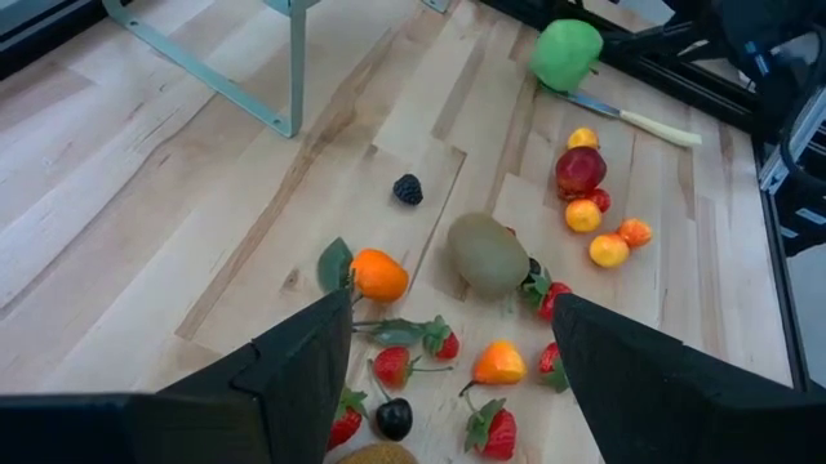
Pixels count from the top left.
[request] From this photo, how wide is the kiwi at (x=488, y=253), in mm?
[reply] 73
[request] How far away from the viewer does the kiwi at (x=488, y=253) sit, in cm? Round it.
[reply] 32
